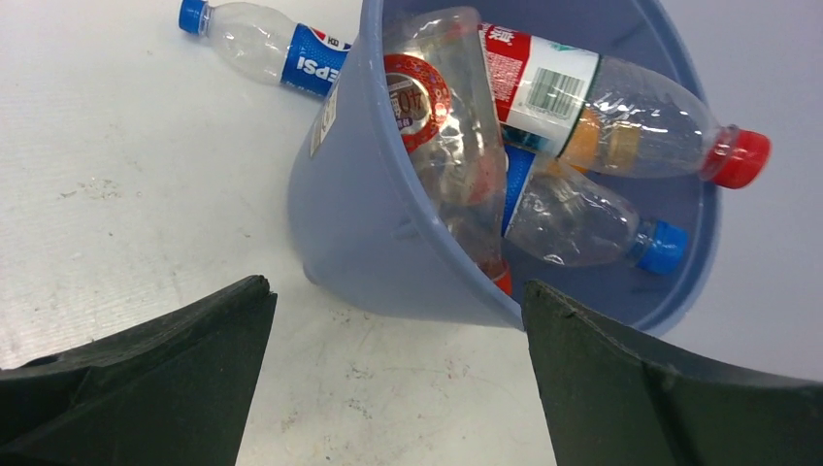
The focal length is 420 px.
Which is closer to the tips of the gripper's fingers, the bottle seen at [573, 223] or the blue label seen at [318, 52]?
Answer: the bottle
left or right: which way must the red cap seen at [746, 160] shift to be centred horizontally in the frame?
Answer: left
compared to the blue label, is the bin seen at [378, 249] closer to or farther from the camera?
Answer: closer
If the robot picked up the bottle, which horizontal direction would it need to carry it to reach the bin seen at [378, 249]?
Answer: left
